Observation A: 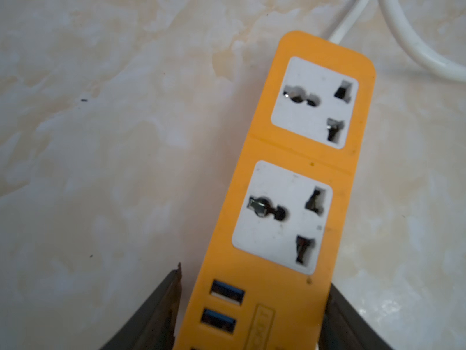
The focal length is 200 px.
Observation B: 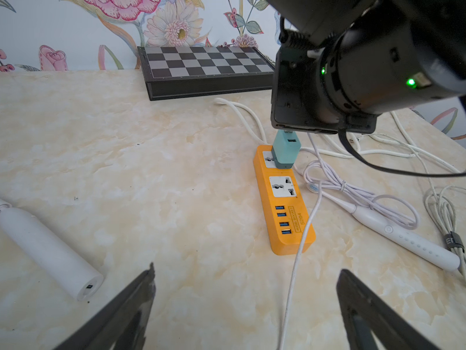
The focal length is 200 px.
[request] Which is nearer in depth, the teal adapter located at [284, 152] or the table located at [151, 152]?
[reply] the teal adapter
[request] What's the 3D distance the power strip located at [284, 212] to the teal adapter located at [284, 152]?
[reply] about 78 millimeters
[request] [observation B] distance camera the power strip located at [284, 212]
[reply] about 248 millimeters
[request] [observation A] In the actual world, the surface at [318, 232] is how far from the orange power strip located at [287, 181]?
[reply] about 21 millimeters
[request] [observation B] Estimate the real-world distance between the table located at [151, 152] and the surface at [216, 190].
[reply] about 125 millimeters
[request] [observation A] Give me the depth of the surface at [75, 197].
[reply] about 108 millimeters
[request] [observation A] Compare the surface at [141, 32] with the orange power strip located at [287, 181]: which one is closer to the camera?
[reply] the orange power strip located at [287, 181]
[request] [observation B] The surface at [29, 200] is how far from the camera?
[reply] about 259 millimeters
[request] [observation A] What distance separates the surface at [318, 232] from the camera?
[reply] about 72 millimeters
